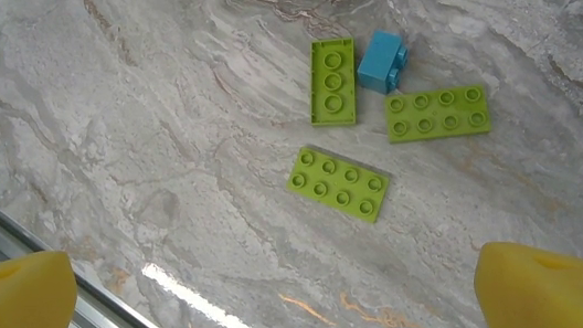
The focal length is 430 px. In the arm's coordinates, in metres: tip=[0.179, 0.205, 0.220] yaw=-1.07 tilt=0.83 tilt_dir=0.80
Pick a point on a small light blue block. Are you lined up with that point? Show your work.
Small light blue block: at (381, 60)
Going straight down, the gripper lands at: (370, 259)
Error right in the image ~ 0.022 m
Error up in the image ~ 0.123 m
Image right, in the arm's axes = (cos(yaw), sin(yaw)) = (cos(-1.07), sin(-1.07)) = (0.480, -0.877)
Image up, in the arm's axes = (-sin(yaw), cos(yaw)) = (0.877, 0.480)
Move = error right * image right + error up * image up = 0.022 * (0.480, -0.877) + 0.123 * (0.877, 0.480) = (0.118, 0.040) m
New position = tip + move = (0.179, 0.205) + (0.118, 0.040) = (0.297, 0.245) m
Distance to move = sqrt(0.118**2 + 0.040**2) = 0.125 m
Lined up (within 0.02 m)? 0.125 >= 0.02, so no
